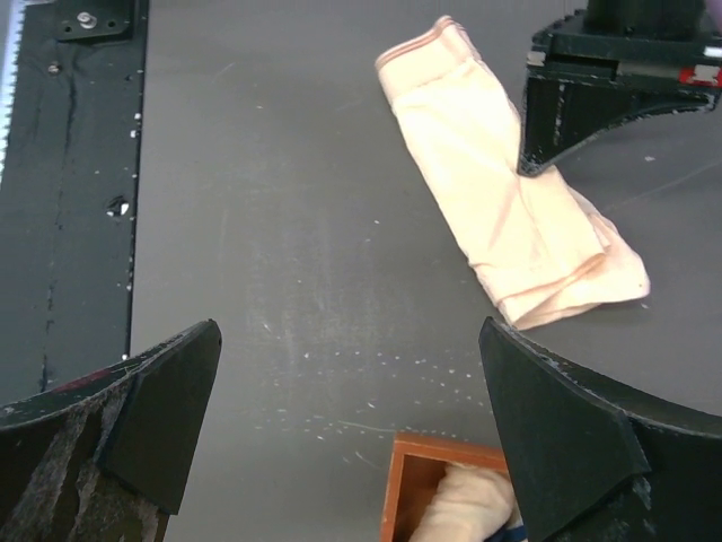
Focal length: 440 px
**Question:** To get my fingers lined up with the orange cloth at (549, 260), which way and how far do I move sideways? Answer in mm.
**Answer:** It comes to 131 millimeters right.

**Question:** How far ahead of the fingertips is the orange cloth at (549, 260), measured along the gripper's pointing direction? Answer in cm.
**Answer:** 11.7 centimeters more.

